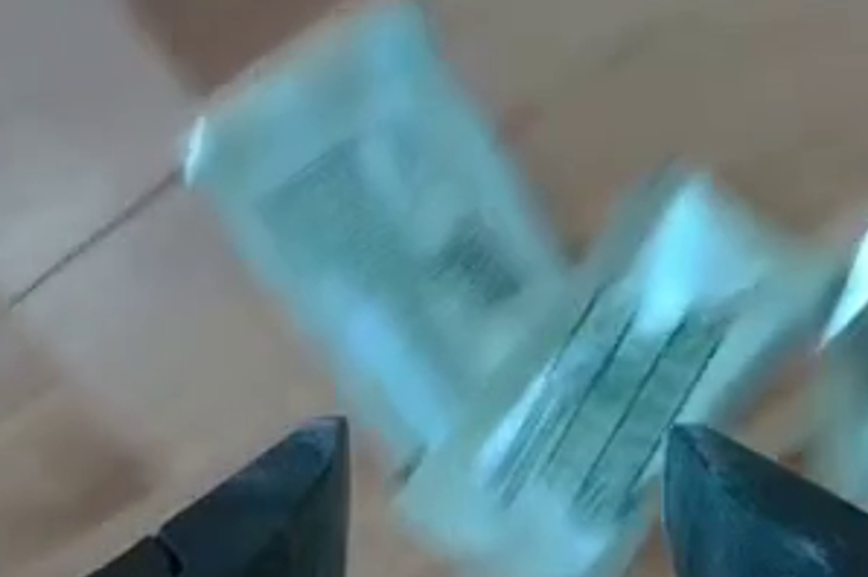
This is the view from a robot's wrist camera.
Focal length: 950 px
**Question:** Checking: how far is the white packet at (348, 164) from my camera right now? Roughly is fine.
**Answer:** ~12cm.

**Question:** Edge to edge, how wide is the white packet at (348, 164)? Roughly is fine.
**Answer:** ~4cm.

